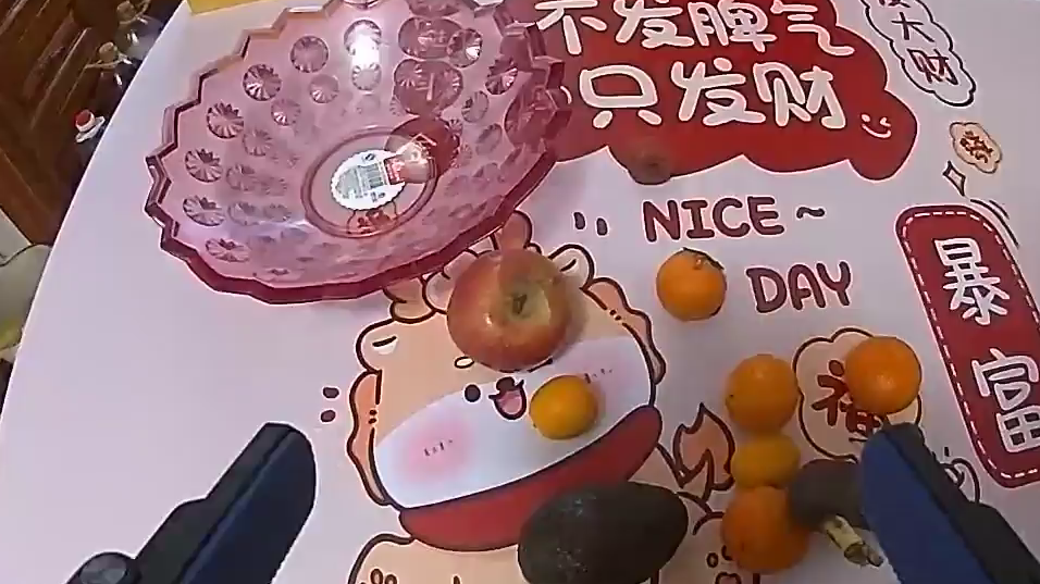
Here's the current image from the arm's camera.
Picture a shutter sliding up over the image from the bottom. Which gets covered first: the red apple or the dark avocado?

the dark avocado

If the picture were mirrored top-to-bottom, would the dark avocado then sit nearer the top edge than the red apple?

yes

